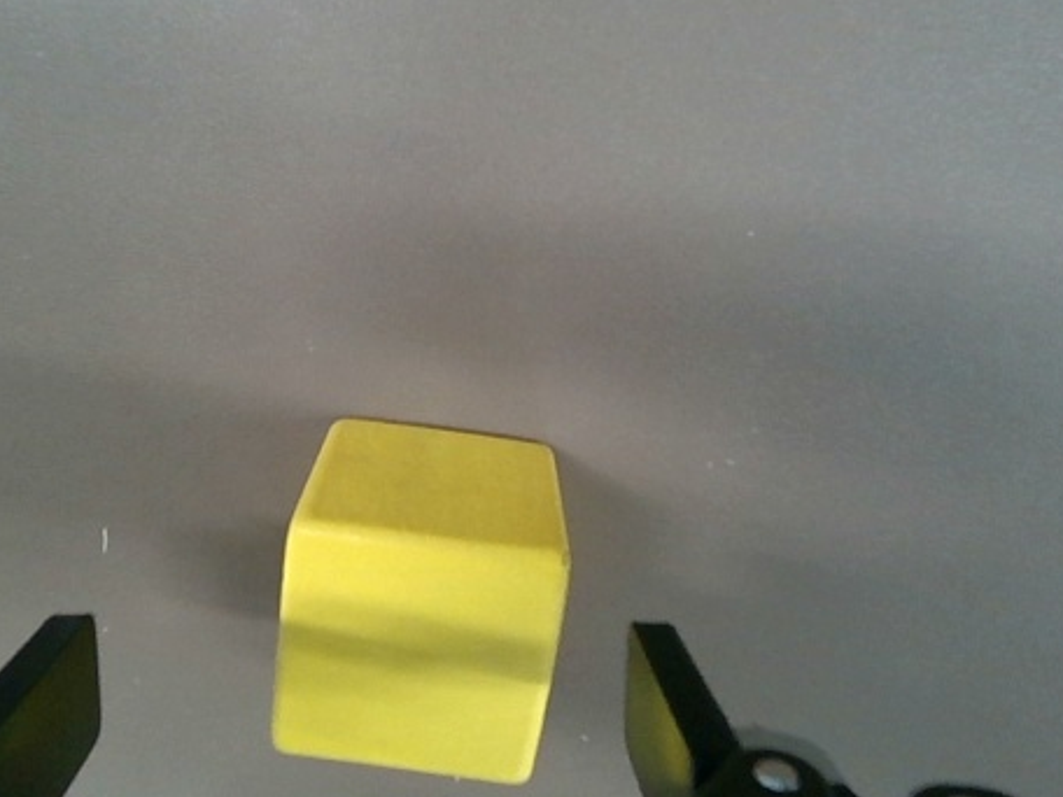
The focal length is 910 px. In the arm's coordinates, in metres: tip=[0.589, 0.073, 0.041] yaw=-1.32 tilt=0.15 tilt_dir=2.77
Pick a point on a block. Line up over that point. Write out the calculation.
Block: pixel (427, 546)
Spot straight below the gripper: (370, 644)
Offset right in the image ≈ 0.011 m
Offset up in the image ≈ 0.023 m
Image right, in the arm's axes = (cos(yaw), sin(yaw)) = (cos(-1.32), sin(-1.32)) = (0.248, -0.969)
Image up, in the arm's axes = (-sin(yaw), cos(yaw)) = (0.969, 0.248)
Move = offset right · image right + offset up · image up = 0.011 · (0.248, -0.969) + 0.023 · (0.969, 0.248) = (0.025, -0.005) m
New position = tip + move = (0.589, 0.073) + (0.025, -0.005) = (0.614, 0.068) m
Length of the move = √(0.025² + (-0.005)²) = 0.025 m
Already lined up (within 0.02 m)? 0.025 ≥ 0.02, so no
